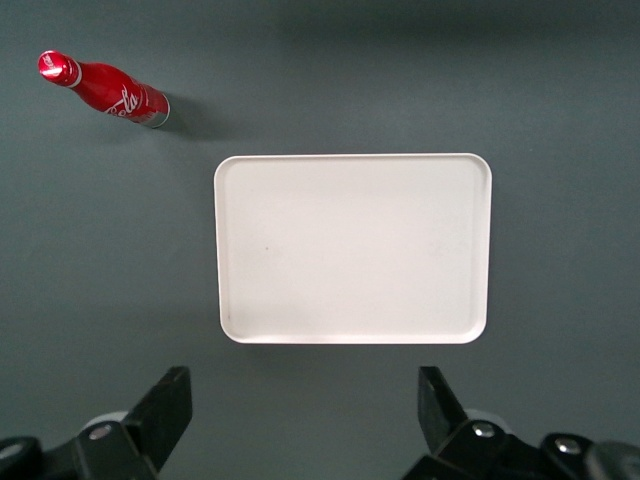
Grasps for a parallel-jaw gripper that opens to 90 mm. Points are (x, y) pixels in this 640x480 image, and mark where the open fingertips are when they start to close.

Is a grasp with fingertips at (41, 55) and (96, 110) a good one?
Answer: Yes

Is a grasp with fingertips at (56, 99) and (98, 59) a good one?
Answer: Yes

